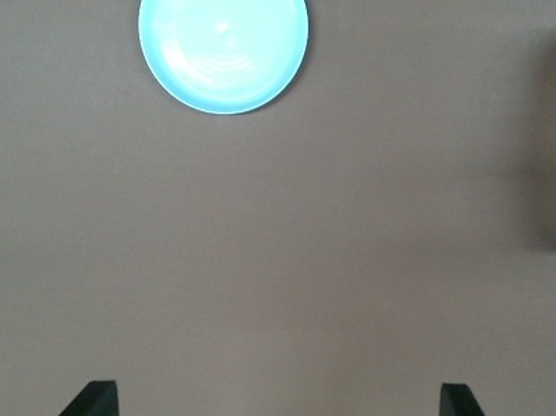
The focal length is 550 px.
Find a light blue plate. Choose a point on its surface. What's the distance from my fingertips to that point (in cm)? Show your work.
Where the fingertips would meet: pixel (278, 414), depth ≈ 16.4 cm
Light blue plate: pixel (221, 9), depth ≈ 59.8 cm
Forward = object depth - fingertip depth = 59.8 - 16.4 = 43.4 cm
Right of the fingertips ≈ -9.0 cm
Down from the fingertips ≈ -28.2 cm
Total distance = √(forward² + right² + down²) = √(43.4² + (-9.0)² + (-28.2)²) = 52.5 cm
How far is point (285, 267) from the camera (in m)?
0.658
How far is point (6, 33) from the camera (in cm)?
61.6
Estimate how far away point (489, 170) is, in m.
0.628
